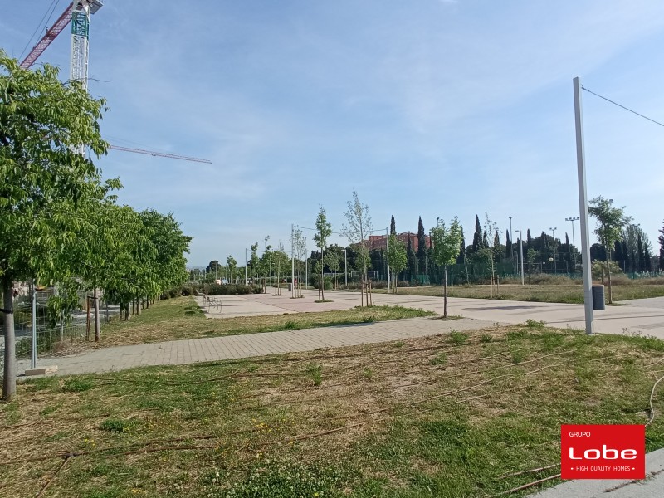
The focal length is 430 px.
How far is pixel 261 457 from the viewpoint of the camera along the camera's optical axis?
3988 mm

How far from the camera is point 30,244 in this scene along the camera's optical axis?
5223 mm

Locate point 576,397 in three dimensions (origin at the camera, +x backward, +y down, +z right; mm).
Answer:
(-5469, 1884, 3091)

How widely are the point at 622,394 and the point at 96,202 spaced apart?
8525 mm

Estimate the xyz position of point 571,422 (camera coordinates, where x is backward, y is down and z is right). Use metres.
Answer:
(-4.71, 1.89, 2.61)

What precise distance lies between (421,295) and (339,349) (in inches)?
1048

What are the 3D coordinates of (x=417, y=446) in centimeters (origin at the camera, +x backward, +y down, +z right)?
(-419, 191, 83)

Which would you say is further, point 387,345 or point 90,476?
point 387,345

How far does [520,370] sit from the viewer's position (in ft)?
22.6

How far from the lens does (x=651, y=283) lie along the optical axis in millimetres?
41562

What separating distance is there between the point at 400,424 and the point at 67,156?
558 centimetres

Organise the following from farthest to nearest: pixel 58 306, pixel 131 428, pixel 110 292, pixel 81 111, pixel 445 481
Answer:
pixel 110 292 → pixel 58 306 → pixel 81 111 → pixel 131 428 → pixel 445 481

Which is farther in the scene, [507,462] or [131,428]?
[131,428]

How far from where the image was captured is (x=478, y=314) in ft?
56.1

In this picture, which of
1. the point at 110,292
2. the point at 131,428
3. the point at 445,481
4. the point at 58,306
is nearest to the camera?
the point at 445,481

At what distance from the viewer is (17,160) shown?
5633 mm

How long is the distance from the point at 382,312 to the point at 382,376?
1134 centimetres

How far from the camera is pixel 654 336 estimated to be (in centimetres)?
959

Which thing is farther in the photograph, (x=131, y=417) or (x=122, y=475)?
(x=131, y=417)

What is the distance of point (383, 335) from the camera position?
11625mm

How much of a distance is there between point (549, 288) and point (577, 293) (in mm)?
10568

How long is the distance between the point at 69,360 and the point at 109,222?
15.0 feet

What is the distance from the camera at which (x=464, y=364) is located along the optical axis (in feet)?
24.7
